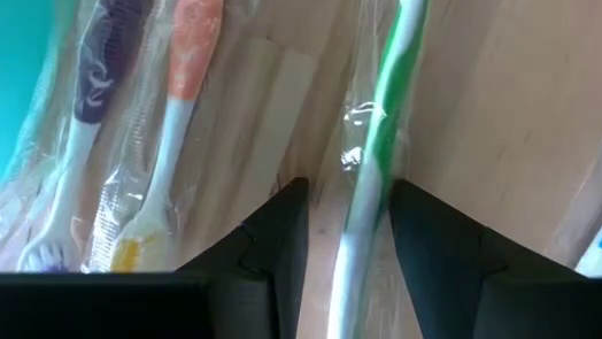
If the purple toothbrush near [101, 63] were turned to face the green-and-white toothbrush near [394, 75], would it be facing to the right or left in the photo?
right
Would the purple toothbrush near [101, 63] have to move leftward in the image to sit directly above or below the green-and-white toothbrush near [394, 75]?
no
